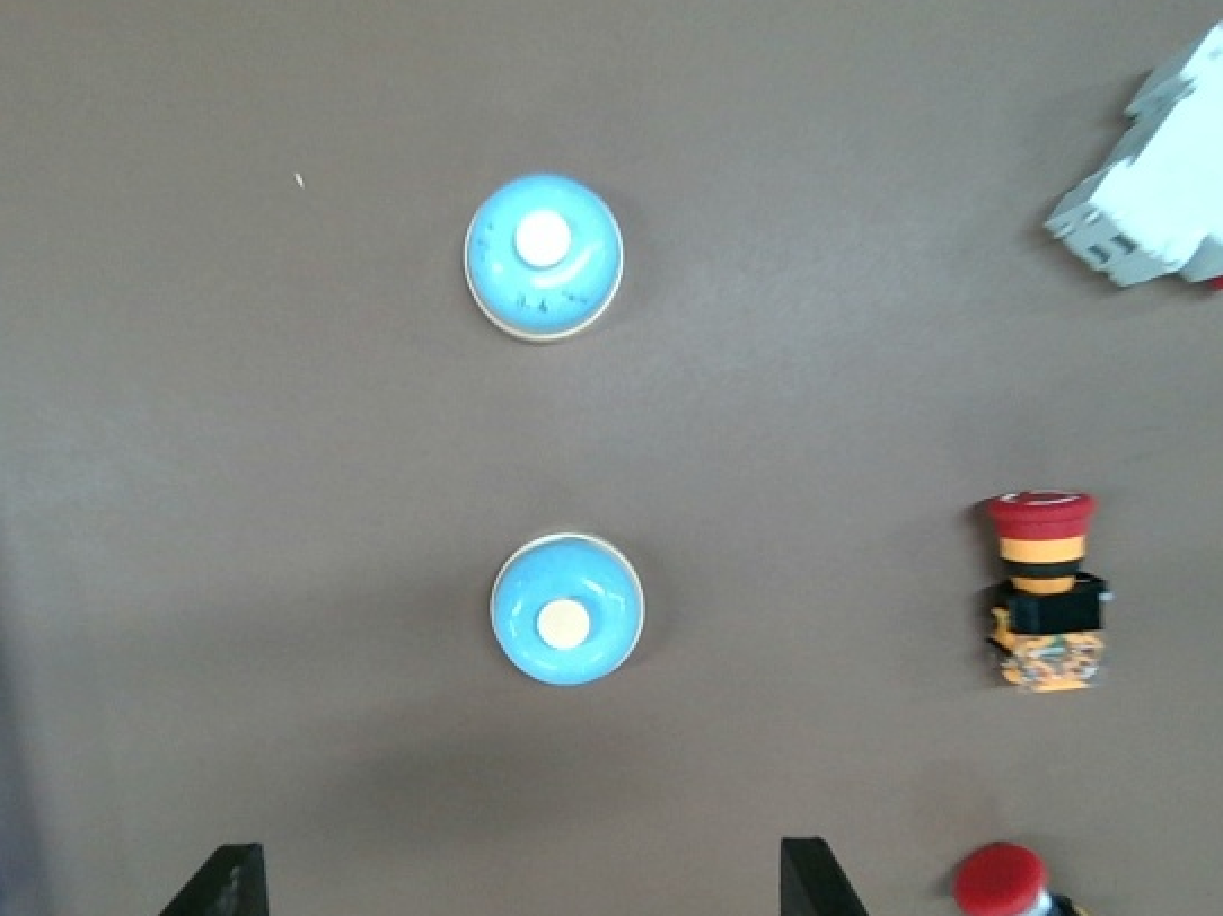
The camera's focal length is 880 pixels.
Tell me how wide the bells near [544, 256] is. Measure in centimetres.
5.9 cm
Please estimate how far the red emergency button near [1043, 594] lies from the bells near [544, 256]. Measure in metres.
0.231 m
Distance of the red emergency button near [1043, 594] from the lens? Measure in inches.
13.3 in
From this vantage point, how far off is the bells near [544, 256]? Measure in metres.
0.318 m
